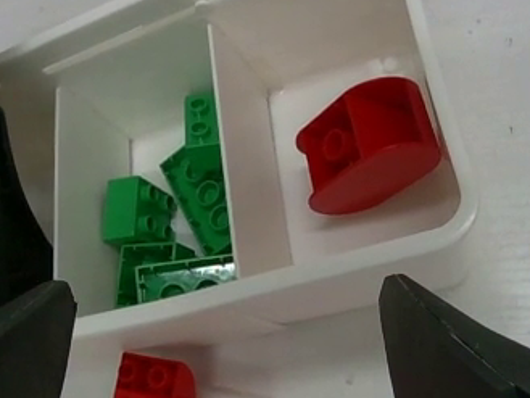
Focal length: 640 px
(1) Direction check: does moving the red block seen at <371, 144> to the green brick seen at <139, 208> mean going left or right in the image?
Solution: left
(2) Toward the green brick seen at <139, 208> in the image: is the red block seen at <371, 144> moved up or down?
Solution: down
